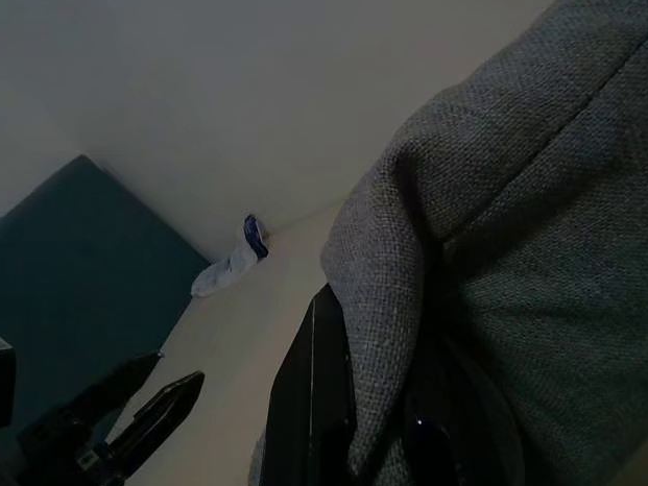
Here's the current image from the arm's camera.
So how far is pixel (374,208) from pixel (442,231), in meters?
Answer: 0.015 meters.
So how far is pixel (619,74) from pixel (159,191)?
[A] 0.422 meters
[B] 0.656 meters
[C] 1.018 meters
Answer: C
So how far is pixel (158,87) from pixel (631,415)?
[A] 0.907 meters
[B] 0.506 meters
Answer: A
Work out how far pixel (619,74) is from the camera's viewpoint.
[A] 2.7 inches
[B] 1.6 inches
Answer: A
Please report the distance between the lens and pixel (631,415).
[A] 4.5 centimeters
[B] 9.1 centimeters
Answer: B
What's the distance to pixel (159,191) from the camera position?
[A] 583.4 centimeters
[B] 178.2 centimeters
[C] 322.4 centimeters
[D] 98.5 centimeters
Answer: D
